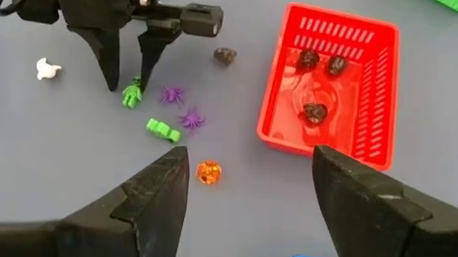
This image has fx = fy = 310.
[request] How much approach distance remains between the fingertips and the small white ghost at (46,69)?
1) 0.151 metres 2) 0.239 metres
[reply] 2
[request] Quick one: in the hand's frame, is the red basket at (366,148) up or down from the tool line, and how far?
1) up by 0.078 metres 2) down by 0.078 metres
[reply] 2
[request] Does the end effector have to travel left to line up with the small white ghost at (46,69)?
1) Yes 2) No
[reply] 1
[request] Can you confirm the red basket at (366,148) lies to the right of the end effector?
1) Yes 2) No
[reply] 1
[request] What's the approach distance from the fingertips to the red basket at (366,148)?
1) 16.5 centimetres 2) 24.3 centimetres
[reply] 1
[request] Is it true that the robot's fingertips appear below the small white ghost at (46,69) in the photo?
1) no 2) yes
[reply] 2
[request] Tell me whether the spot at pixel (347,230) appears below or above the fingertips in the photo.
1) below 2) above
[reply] 1
